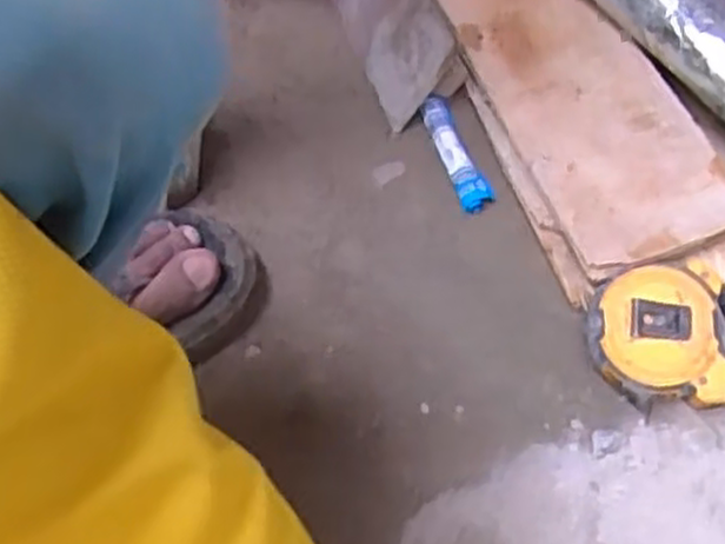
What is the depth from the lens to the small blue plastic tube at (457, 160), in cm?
64.4
